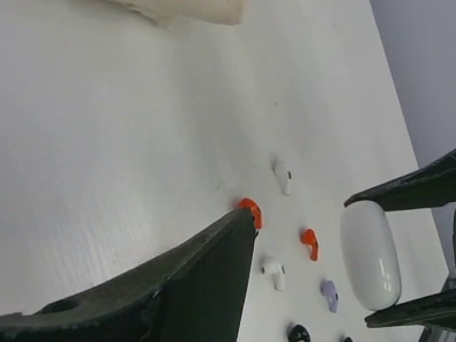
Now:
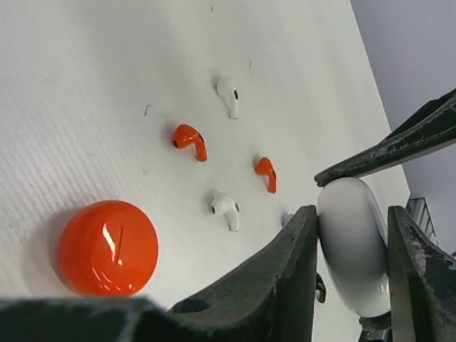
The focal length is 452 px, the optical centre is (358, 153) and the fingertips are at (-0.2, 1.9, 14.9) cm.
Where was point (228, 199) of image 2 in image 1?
[275, 262]
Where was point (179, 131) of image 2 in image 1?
[242, 203]
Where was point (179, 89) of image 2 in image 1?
[245, 169]
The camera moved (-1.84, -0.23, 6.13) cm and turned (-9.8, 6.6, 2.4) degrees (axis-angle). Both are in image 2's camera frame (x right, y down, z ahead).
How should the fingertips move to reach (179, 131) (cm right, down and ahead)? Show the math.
Same point in image 1: (242, 203)
Lens distortion: small
Corrected for the turn = (242, 203) rotated by (9.8, -6.6, -2.4) degrees = (186, 132)
Shift in x = 186 − 179 = 7 px, too small to triangulate
Estimated depth ≈ 28.7 cm
Right of the camera = (x − centre x) × depth / focal length = (179 − 358) × 28.7 / 452 = -11.4 cm
Down from the camera = (y − centre y) × depth / focal length = (131 − 153) × 28.7 / 452 = -1.4 cm
From the fingertips = (right, down, depth) − fingertips = (-11.4, -1.4, 28.7) − (-0.2, 1.9, 14.9) = (-11.2, -3.3, 13.8) cm
Is that point where the fingertips would close? no
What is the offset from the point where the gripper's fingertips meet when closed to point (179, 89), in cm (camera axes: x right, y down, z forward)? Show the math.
Same point in image 1: (245, 169)
Lens distortion: small
Corrected for the turn = (245, 169) rotated by (9.8, -6.6, -2.4) degrees = (186, 96)
Shift in x = 186 − 179 = 7 px, too small to triangulate
Estimated depth ≈ 30.5 cm
Right of the camera = (x − centre x) × depth / focal length = (179 − 358) × 30.5 / 452 = -12.1 cm
Down from the camera = (y − centre y) × depth / focal length = (89 − 153) × 30.5 / 452 = -4.3 cm
From the fingertips = (right, down, depth) − fingertips = (-12.1, -4.3, 30.5) − (-0.2, 1.9, 14.9) = (-11.9, -6.2, 15.6) cm
Is that point where the fingertips would close? no
